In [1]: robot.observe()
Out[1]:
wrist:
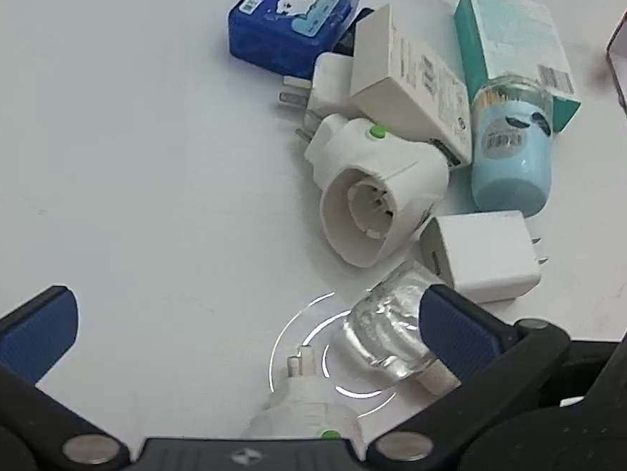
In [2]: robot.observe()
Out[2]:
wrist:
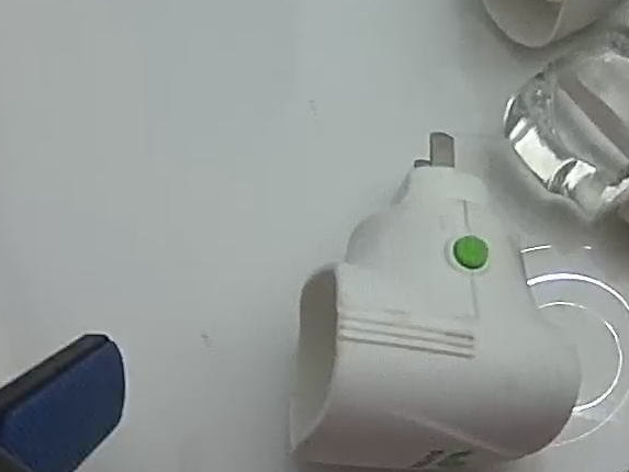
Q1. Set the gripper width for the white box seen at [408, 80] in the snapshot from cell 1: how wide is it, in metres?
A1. 0.087 meters.

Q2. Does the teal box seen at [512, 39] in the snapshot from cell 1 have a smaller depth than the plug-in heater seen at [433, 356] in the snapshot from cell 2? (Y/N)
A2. N.

